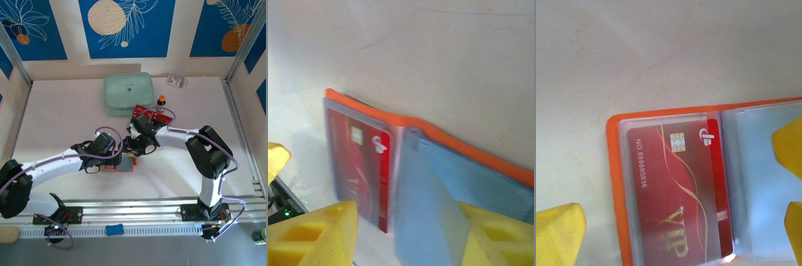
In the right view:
Can you measure pixel (542, 54) to the red VIP card near (669, 205)? A rough figure will do. Say it as you would aloud. -> One hundred eighteen millimetres
What distance is the red VIP card near (669, 205) from the camera at? A rough figure will do. Say it as you would aloud. -> One hundred twenty-five millimetres
Distance between pixel (773, 16) and pixel (545, 86) please
A rough figure will do. Say it as you would aloud. -> One hundred fifty-nine millimetres
